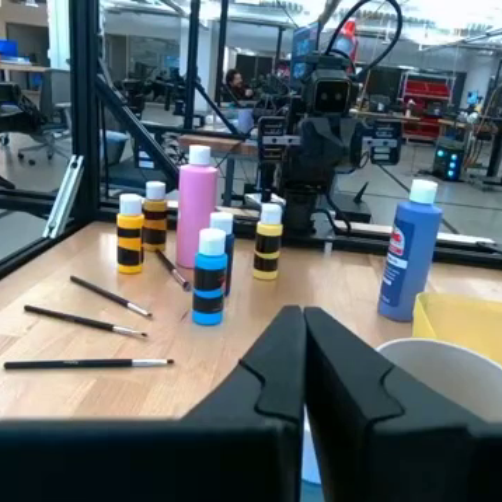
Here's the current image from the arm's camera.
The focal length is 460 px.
<question>From the camera's angle, does the blue bottle at <419, 215> head right if it's pushed away from the white cap at <211, 236>?</question>
<answer>Yes.</answer>
<question>Would shifting the blue bottle at <419, 215> a little to the right in the picture bring it closer to the white cap at <211, 236> there?</question>
<answer>No.</answer>
